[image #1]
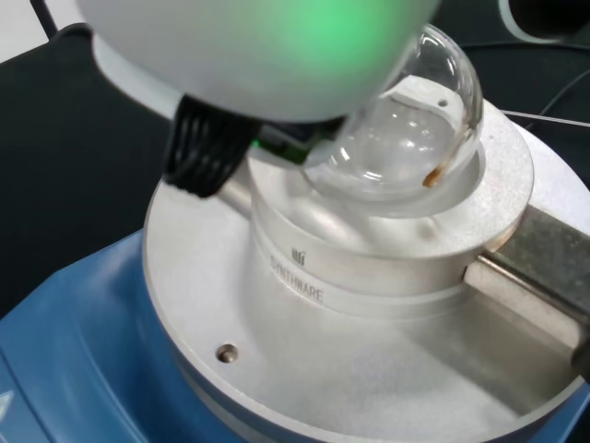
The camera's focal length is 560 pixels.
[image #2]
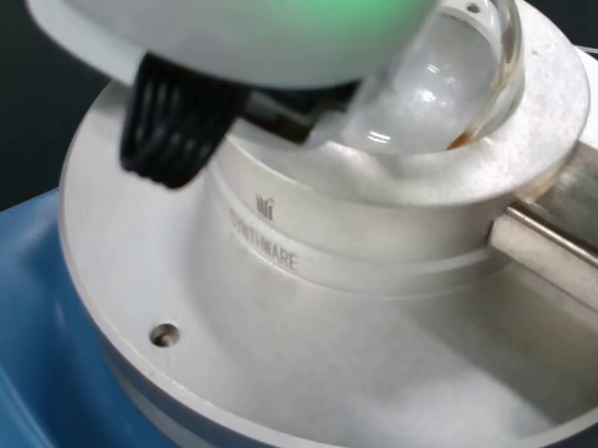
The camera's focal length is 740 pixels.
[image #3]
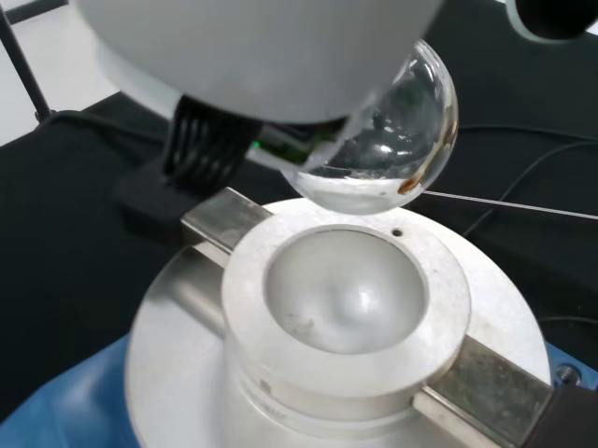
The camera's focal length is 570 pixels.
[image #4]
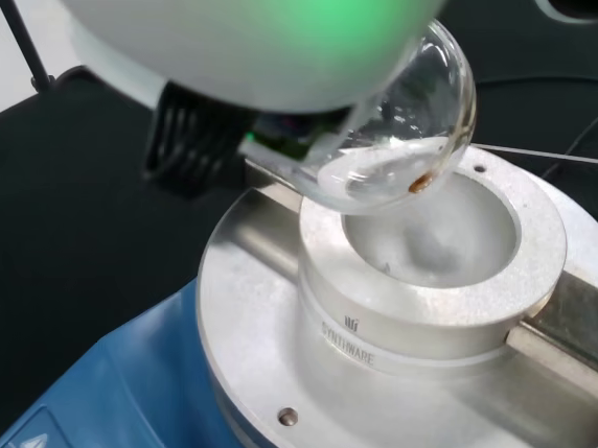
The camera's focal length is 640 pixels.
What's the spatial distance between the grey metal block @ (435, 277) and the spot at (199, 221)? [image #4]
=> Looks like 7.1 in.
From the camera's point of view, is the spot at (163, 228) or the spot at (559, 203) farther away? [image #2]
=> Probably the spot at (163, 228).
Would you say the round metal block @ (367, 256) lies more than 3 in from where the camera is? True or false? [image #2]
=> True
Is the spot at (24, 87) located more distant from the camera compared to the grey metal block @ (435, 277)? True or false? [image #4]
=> True
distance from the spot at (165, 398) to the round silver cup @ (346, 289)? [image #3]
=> Around 2.7 in, point to point.
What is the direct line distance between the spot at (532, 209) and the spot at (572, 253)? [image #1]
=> approx 0.6 in
